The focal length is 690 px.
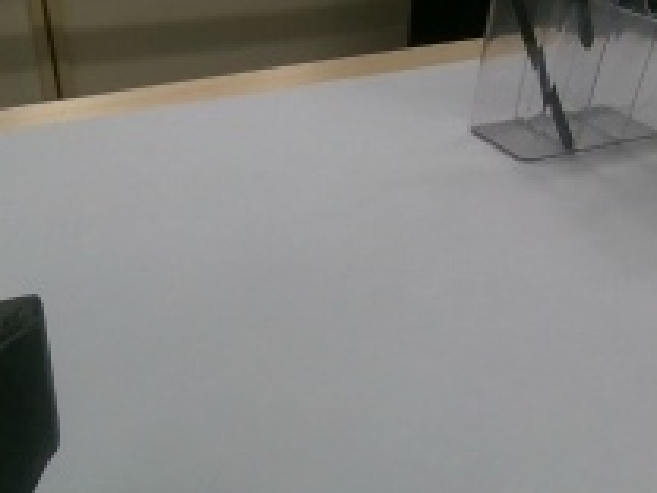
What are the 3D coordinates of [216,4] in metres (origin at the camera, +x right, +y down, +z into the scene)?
(-0.260, -0.558, 1.601)

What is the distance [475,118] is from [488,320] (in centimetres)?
20.2

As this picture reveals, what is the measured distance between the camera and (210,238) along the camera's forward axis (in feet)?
1.090

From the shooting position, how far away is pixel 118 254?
317mm

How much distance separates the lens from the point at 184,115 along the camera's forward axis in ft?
1.502

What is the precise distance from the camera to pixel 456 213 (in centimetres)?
36.9

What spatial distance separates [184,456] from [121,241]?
0.452 ft

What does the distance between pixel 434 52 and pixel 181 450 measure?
0.539 metres

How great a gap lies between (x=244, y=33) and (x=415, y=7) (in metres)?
0.417

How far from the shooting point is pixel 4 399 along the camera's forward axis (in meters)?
0.077

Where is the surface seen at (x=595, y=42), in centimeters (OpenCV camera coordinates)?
(15.3, -11.6, 40.1)

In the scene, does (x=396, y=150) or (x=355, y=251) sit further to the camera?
(x=396, y=150)

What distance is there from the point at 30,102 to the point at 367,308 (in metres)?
1.406

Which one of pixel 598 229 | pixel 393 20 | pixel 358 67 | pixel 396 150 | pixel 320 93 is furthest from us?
pixel 393 20

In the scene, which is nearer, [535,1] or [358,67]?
[535,1]

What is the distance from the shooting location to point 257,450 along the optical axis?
22.4 cm

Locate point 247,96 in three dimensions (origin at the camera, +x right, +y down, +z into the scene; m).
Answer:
(-0.058, -0.107, 0.493)

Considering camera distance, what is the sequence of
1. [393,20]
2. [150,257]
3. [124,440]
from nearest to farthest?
1. [124,440]
2. [150,257]
3. [393,20]

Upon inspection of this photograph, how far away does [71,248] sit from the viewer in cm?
31.8

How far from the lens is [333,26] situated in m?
1.799

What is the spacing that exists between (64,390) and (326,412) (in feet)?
0.309

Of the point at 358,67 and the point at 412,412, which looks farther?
the point at 358,67

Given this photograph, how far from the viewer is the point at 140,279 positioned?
0.300 meters
